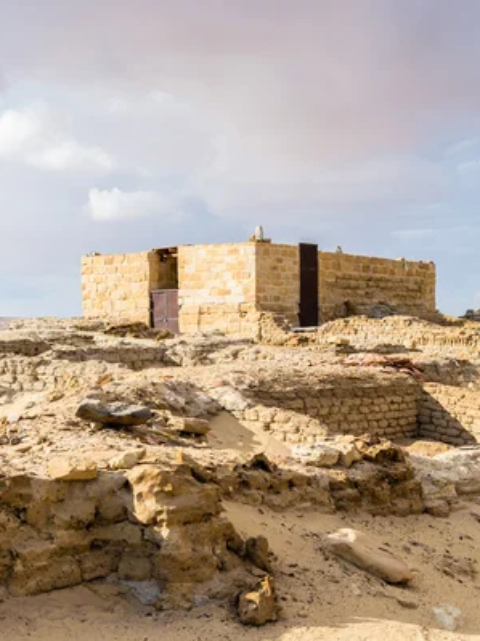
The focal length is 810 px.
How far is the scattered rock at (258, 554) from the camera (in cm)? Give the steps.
Endpoints: (261, 535), (261, 569)
Real span: about 20.9 cm
Span in pixels = 569 - 535 = 34 px
Distance = focal length * real span / span in pixels = 810 * 20.9 / 34 = 497.9 cm
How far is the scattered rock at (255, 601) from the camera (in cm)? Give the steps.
Endpoints: (264, 576), (264, 625)
Real span: about 26.3 cm
Span in pixels = 625 - 576 = 49 px
Distance = focal length * real span / span in pixels = 810 * 26.3 / 49 = 434.8 cm
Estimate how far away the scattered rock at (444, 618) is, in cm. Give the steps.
Endpoints: (432, 613), (461, 613)
Real span: about 17.5 cm
Span in pixels = 461 - 432 = 29 px
Distance = focal length * real span / span in pixels = 810 * 17.5 / 29 = 488.8 cm
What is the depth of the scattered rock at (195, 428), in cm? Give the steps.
Endpoints: (181, 424), (210, 430)
Real span: about 26.2 cm
Span in pixels = sqrt((210 - 181)^2 + (430 - 424)^2) = 30 px
Distance = focal length * real span / span in pixels = 810 * 26.2 / 30 = 707.4 cm
